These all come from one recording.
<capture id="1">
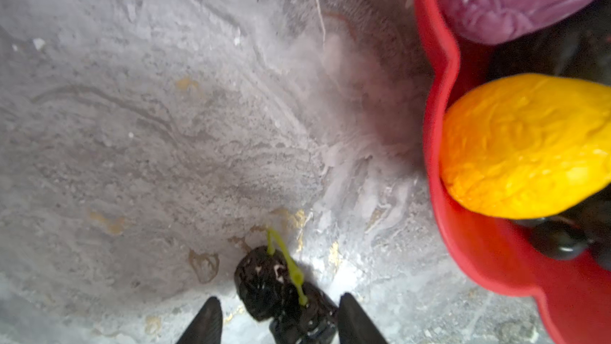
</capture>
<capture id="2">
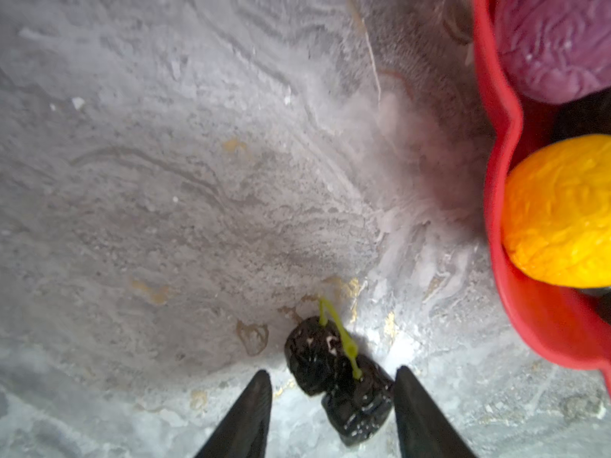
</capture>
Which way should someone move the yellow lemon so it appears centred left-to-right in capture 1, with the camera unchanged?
left
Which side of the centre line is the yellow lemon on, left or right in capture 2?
right
